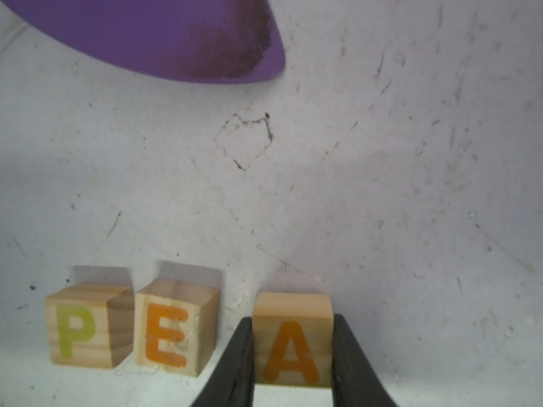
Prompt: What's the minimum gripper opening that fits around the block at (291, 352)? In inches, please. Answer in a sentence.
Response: The width across the block at (291, 352) works out to 1.1 in.

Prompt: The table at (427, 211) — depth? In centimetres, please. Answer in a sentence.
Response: Relative to the camera, the table at (427, 211) sits at a depth of 9.2 cm.

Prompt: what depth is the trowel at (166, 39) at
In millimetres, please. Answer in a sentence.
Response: The trowel at (166, 39) has a depth from the camera of 80 mm.

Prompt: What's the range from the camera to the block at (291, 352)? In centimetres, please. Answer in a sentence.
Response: The distance between the lens and the block at (291, 352) is 8.3 cm.

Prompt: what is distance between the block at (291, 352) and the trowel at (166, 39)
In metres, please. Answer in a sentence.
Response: A string stretched from the block at (291, 352) to the trowel at (166, 39) would measure 0.113 m.

